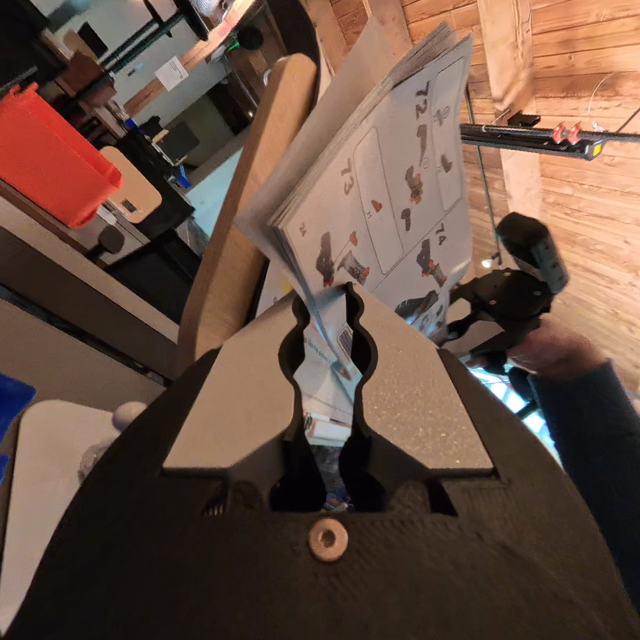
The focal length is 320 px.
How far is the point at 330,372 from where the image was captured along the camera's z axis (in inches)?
7.36

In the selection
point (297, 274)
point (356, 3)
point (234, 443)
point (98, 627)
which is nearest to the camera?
point (98, 627)

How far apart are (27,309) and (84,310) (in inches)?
2.46

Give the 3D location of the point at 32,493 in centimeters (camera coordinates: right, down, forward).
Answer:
(-18.4, 11.1, 21.1)

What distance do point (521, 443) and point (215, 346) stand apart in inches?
4.26

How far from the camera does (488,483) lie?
60mm

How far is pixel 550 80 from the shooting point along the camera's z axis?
206.8 centimetres

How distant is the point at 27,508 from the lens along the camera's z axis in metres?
0.20

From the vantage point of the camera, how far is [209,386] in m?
0.08

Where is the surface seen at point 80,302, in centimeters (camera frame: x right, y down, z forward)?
(-28.1, -2.1, 38.3)

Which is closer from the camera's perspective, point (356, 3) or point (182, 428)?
point (182, 428)

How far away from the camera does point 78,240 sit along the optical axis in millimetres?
1375

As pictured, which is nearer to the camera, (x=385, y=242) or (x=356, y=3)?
(x=385, y=242)

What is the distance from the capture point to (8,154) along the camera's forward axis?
3.883 ft

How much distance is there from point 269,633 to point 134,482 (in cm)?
3.7

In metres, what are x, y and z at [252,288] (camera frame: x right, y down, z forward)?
(-0.031, -0.015, 0.151)

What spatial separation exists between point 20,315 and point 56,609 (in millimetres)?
349

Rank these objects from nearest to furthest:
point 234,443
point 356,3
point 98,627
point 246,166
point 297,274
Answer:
1. point 98,627
2. point 234,443
3. point 297,274
4. point 246,166
5. point 356,3

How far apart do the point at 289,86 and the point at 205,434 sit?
0.612 feet

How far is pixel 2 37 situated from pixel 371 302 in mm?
2832

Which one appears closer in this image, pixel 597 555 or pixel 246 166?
pixel 597 555

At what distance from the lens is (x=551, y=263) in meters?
0.29

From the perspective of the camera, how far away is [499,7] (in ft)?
6.04
